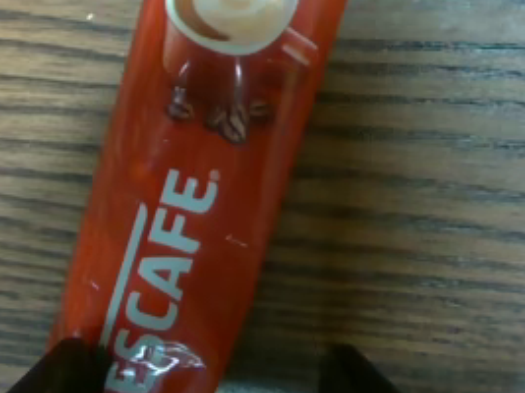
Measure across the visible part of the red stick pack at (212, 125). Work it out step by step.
True size: about 2.7 cm
Opposite edges: (120, 94), (294, 154)
Apparent size = sqrt((294 - 120)^2 + (154 - 94)^2) = 184 px
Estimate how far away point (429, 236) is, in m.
0.098
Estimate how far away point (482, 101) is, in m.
0.095
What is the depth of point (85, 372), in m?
0.088
